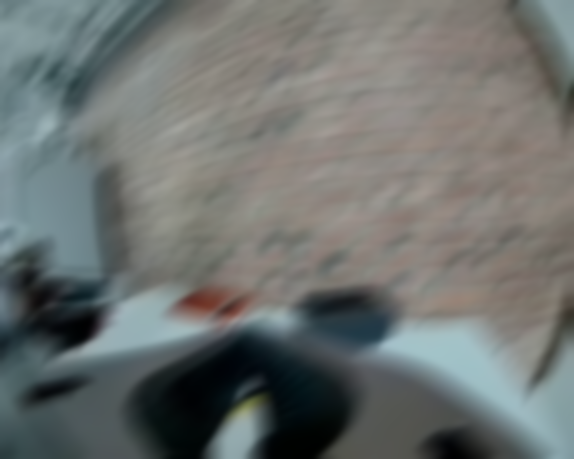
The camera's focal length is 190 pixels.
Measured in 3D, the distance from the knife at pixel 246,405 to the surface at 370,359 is 30.4 cm.
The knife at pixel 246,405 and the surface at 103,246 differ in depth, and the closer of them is the knife at pixel 246,405.
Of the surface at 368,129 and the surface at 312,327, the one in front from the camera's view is the surface at 312,327.
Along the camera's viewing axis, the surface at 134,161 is 70.0 cm out.
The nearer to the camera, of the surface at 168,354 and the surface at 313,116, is the surface at 168,354.
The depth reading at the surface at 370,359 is 6.8 cm.
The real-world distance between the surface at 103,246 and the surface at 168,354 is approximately 114.8 cm.
